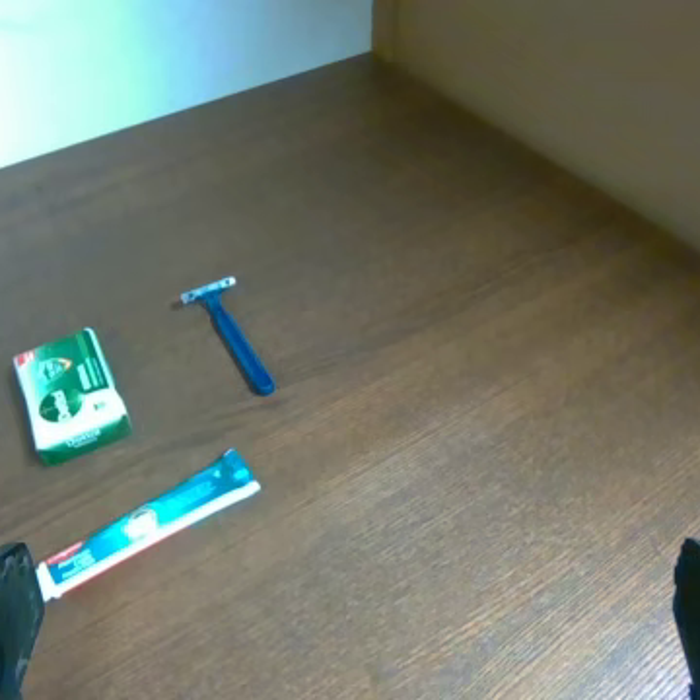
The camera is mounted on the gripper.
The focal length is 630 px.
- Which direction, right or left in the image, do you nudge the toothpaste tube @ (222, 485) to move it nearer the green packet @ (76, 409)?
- left
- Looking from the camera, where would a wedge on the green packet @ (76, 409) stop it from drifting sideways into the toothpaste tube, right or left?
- right
